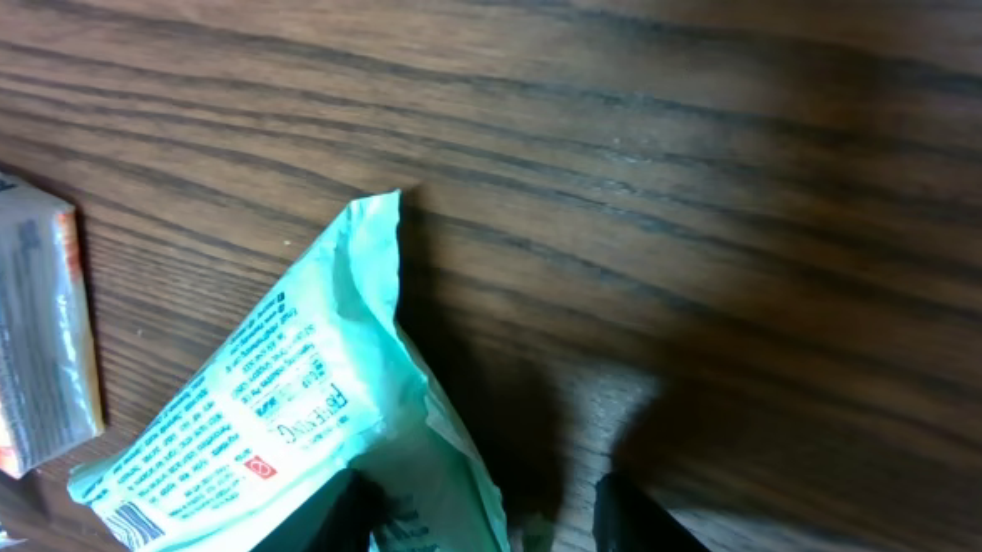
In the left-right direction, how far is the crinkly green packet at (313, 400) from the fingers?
1.2 inches left

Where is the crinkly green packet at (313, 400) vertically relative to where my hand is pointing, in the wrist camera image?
0.7 inches up

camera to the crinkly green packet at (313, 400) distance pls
about 3.6 inches

